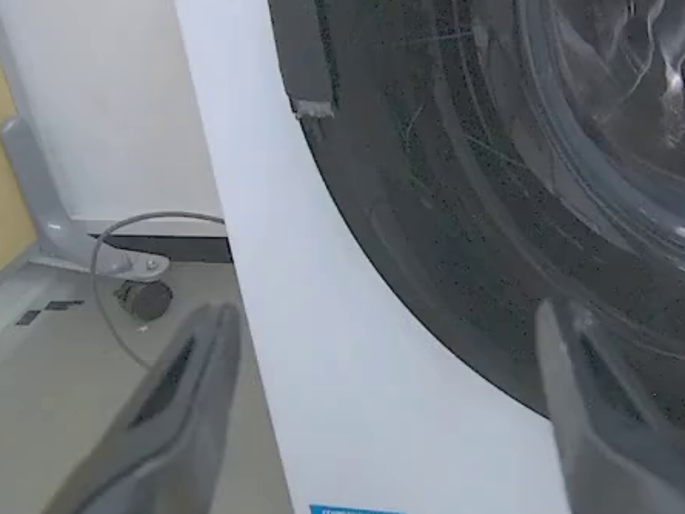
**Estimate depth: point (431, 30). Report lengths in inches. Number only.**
12.3

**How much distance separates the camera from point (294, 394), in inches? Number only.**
18.4

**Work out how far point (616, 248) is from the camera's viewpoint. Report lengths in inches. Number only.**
14.2

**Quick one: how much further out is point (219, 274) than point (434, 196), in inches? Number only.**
29.0

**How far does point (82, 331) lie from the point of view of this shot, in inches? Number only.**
40.8

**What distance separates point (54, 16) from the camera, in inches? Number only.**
37.8

